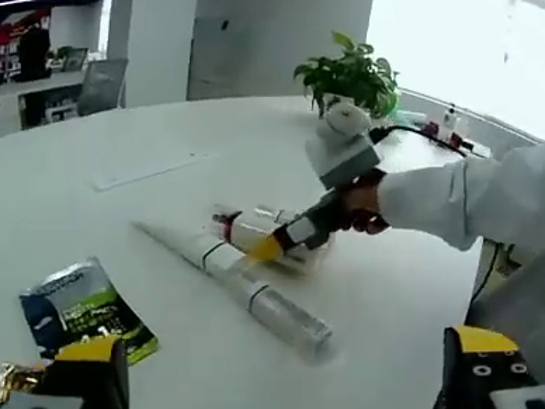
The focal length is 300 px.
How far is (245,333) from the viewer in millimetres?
271

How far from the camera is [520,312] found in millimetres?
246

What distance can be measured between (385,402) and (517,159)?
250mm

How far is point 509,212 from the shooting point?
0.20m

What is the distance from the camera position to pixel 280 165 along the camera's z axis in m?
0.66

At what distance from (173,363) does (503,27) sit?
8.823ft

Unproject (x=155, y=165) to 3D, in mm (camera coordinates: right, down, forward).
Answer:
(-244, -80, 580)

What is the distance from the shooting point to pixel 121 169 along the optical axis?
0.54 metres

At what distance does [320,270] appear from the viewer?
36.8 centimetres

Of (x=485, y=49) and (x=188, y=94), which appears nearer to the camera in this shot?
(x=485, y=49)

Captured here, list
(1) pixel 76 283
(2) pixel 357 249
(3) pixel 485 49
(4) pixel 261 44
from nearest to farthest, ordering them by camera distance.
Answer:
(1) pixel 76 283 < (2) pixel 357 249 < (3) pixel 485 49 < (4) pixel 261 44

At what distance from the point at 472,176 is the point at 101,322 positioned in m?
0.38

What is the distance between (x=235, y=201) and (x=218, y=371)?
0.30 m

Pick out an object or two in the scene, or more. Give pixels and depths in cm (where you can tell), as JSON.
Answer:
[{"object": "green sachet", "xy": [82, 308], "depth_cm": 25.1}, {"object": "potted plant", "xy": [349, 79], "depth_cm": 93.0}, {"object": "gold wrapper", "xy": [13, 381]}]

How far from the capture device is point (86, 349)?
0.08 m

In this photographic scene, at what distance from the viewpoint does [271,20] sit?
2.70 m

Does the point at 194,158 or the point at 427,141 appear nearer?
the point at 194,158

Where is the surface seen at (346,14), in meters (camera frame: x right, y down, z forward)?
(0.649, -1.711, 2.223)
